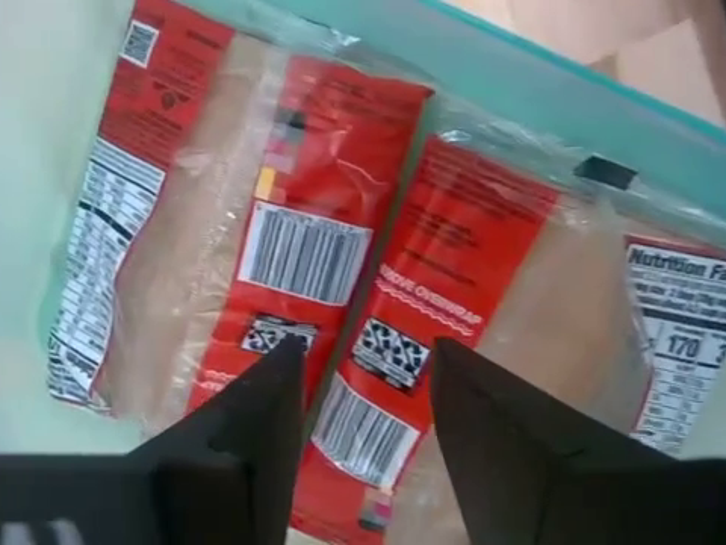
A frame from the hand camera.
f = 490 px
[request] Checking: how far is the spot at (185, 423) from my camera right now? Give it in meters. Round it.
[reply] 0.07m
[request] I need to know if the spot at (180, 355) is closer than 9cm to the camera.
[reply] No
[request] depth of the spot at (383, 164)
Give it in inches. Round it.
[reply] 6in
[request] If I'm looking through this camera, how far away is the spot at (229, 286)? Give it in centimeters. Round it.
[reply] 16cm
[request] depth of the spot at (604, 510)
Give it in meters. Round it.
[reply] 0.05m
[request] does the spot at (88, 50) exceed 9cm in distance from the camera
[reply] Yes
